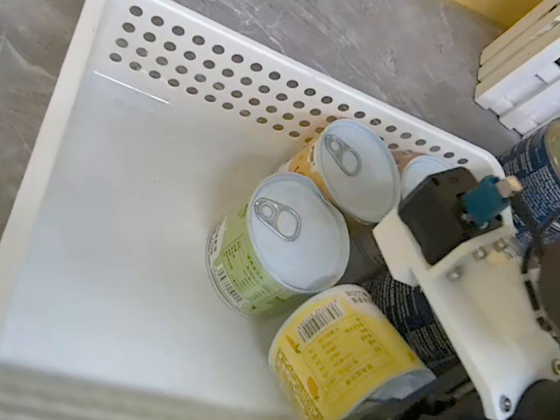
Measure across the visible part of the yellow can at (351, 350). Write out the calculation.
True span: about 7.2 cm
Edge pixels: (285, 391), (393, 326)
Span in pixels = sqrt((393 - 285)^2 + (391 - 326)^2) = 126 px
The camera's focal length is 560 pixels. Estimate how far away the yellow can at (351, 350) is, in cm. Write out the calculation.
Depth = focal length * true span / span in pixels = 560 * 7.2 / 126 = 32.0 cm
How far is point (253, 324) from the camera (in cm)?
38.3
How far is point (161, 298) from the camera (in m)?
0.360
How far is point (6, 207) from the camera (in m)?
0.340
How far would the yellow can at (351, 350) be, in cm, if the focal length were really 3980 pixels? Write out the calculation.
Depth = focal length * true span / span in pixels = 3980 * 7.2 / 126 = 227.4 cm
